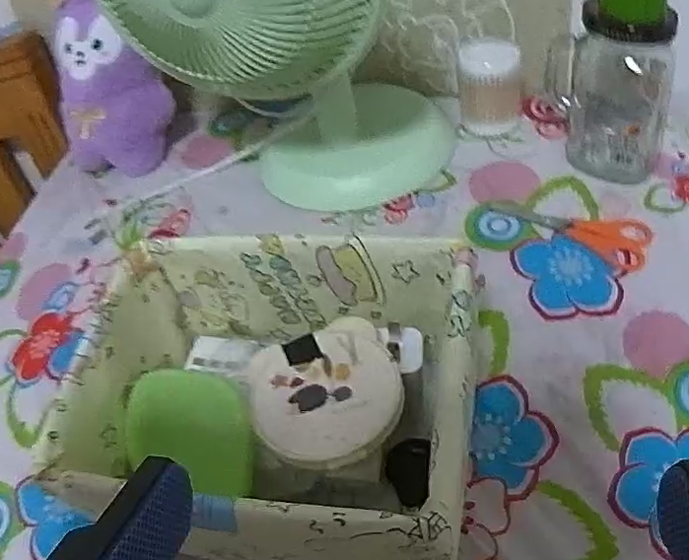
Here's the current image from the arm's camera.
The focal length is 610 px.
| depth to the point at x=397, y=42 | 22.4 inches |
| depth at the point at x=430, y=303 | 13.3 inches |
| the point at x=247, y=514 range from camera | 9.0 inches |
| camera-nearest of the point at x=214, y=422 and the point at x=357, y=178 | the point at x=214, y=422 |
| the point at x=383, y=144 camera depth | 20.1 inches |
